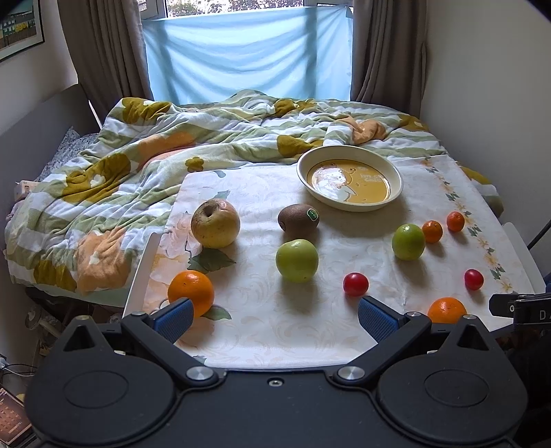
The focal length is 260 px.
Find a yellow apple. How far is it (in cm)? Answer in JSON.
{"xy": [215, 223], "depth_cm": 33.5}
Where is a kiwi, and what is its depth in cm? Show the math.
Location: (297, 218)
Opposite edges: (278, 221), (318, 217)
Apparent size = sqrt((318 - 278)**2 + (221 - 217)**2) = 40 px
Real size ~ 5.9 cm
Depth = focal length * real size / apparent size = 260 * 5.9 / 40 = 38.4 cm
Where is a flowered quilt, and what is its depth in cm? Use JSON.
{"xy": [77, 237], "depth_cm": 66.4}
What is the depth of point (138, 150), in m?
0.87
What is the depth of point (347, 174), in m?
0.48
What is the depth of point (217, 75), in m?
1.35
